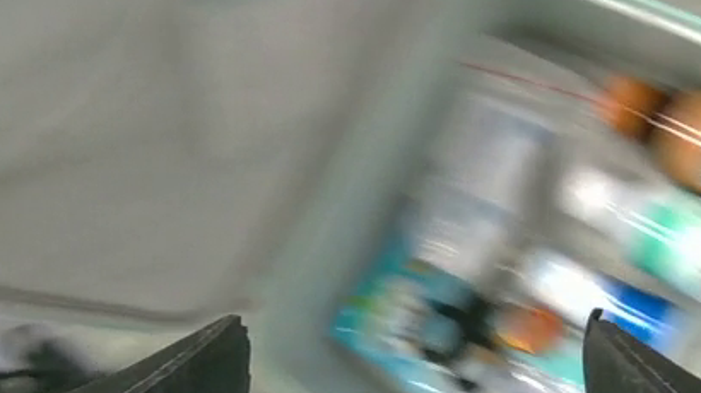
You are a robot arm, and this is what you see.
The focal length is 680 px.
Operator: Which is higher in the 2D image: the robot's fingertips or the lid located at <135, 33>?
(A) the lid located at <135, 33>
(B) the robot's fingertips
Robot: (A) the lid located at <135, 33>
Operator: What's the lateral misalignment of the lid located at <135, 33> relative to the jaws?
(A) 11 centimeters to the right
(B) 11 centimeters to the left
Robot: (B) 11 centimeters to the left
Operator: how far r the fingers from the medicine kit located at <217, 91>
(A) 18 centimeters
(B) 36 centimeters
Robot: (A) 18 centimeters
